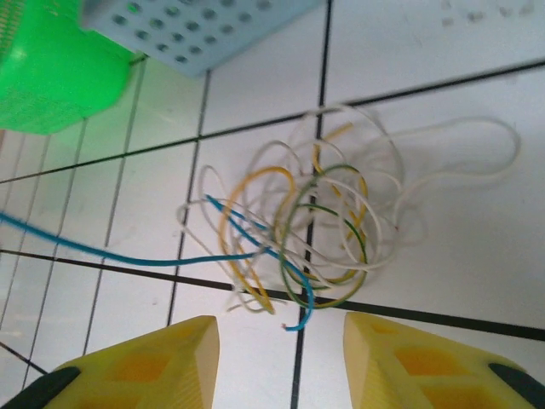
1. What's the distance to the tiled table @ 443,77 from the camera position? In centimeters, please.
~15 centimeters
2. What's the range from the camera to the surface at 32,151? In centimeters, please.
~46 centimeters
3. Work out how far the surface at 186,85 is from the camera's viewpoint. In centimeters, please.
~27 centimeters
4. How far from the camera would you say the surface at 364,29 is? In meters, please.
~0.18 meters
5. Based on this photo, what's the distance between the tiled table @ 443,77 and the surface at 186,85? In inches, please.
~8 inches
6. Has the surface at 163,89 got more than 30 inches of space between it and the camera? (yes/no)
no
